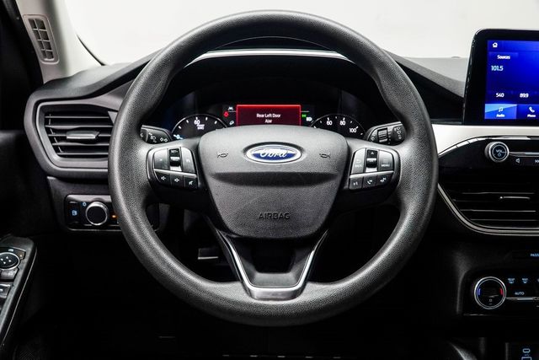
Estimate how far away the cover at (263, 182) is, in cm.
67.2
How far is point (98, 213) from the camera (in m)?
0.790
